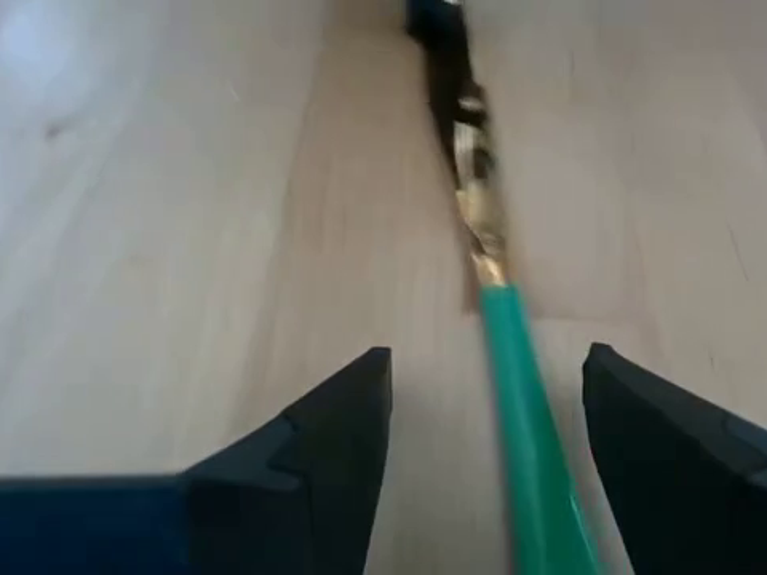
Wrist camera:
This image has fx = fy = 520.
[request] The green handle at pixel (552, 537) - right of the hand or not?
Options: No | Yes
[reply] Yes
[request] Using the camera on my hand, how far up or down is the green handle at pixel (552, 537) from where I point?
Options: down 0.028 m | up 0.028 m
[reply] down 0.028 m
